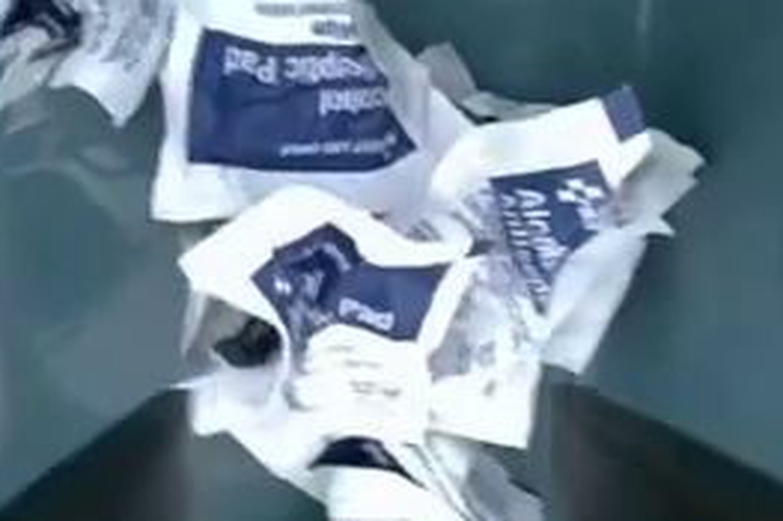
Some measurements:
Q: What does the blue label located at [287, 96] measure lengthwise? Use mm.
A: approx. 27 millimetres
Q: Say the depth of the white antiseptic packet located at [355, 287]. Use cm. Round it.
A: approx. 13 centimetres
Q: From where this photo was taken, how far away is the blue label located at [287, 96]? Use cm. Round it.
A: approx. 13 centimetres
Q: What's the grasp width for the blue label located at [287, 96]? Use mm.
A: approx. 16 millimetres
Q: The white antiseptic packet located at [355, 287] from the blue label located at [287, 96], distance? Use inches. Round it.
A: approx. 1 inch
